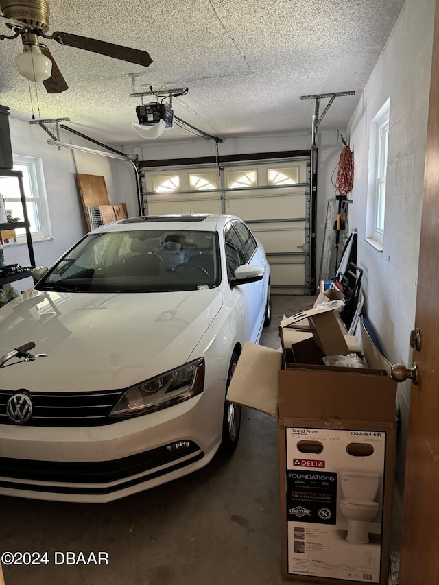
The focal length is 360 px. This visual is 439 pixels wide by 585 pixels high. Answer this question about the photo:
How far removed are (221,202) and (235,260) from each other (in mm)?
3963

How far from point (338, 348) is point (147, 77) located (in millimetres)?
3055

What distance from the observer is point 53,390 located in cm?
160

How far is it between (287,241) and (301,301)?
1.22m

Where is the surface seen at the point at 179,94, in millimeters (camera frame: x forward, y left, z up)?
(3797, 418, 2058)

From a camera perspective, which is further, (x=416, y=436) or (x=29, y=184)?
(x=29, y=184)

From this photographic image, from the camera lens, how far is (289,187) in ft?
21.0

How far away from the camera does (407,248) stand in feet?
6.59

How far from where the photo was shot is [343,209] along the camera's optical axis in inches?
229

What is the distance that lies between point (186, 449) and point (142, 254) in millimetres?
1571

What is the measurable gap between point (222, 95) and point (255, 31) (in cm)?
157

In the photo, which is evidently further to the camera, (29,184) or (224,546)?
(29,184)

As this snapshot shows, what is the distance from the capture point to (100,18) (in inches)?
91.3

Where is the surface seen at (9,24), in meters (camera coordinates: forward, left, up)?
(1.78, 1.02, 1.31)

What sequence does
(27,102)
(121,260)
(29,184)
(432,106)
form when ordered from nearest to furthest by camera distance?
(432,106) → (121,260) → (27,102) → (29,184)

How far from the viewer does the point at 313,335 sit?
6.59 feet

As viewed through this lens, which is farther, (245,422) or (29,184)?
(29,184)

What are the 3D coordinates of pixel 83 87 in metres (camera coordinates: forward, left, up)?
(3.60, 1.35, 2.03)

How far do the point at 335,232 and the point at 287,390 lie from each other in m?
5.19

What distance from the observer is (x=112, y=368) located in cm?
167

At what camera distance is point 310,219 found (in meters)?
6.45

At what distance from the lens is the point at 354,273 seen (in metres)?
4.28

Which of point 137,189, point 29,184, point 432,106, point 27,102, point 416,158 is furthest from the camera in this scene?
point 137,189
